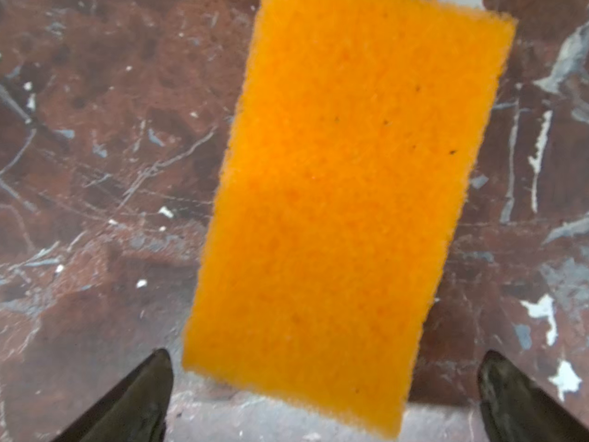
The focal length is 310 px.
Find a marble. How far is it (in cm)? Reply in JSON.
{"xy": [72, 20], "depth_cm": 11.0}
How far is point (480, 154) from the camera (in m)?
0.11
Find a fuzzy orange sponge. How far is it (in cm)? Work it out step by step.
Position in the image: (375, 66)
Endpoints: (224, 162), (453, 229)
Apparent size = √((453 - 224)² + (229 - 162)²) = 239 px
True size ≈ 6.9 cm
Distance from the camera = focal length × true size / apparent size = 310 × 6.9 / 239 = 8.9 cm
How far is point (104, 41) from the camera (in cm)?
10.9
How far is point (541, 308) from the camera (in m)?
0.11
